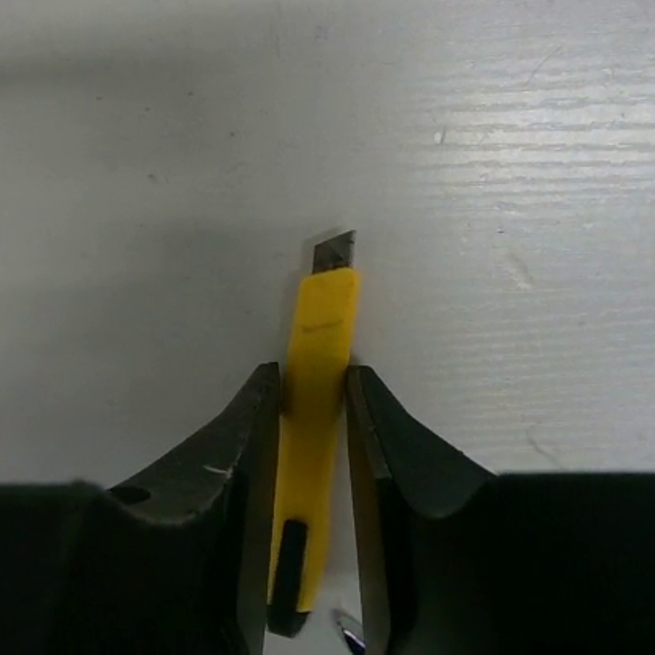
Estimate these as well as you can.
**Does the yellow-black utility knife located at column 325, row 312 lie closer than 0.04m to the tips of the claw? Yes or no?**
yes

